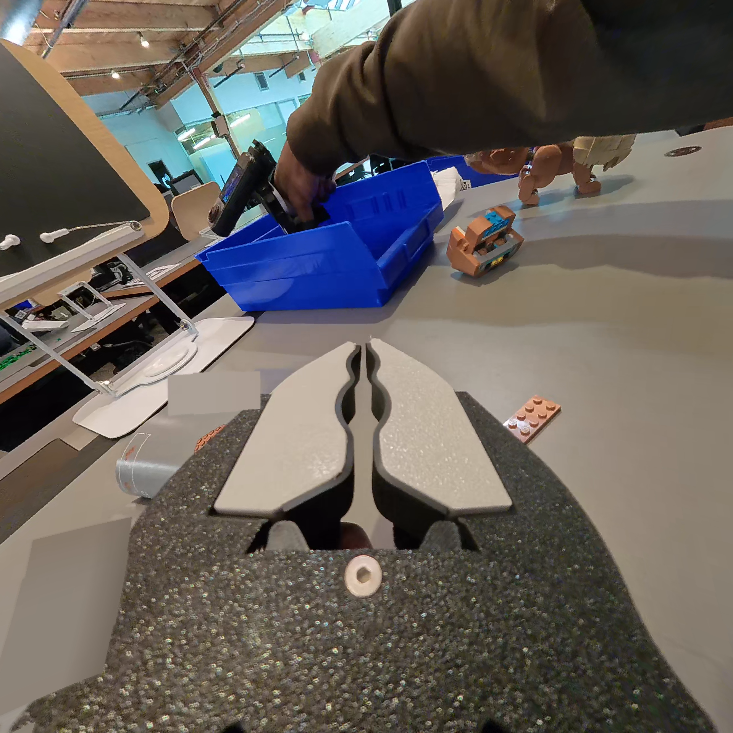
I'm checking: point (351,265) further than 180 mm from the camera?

Yes

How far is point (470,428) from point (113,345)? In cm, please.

172.0 cm

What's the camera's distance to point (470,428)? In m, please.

0.083 m

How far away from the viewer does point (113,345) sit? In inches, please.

53.5 in

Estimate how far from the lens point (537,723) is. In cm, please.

3.7 cm

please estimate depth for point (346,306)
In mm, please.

383 mm

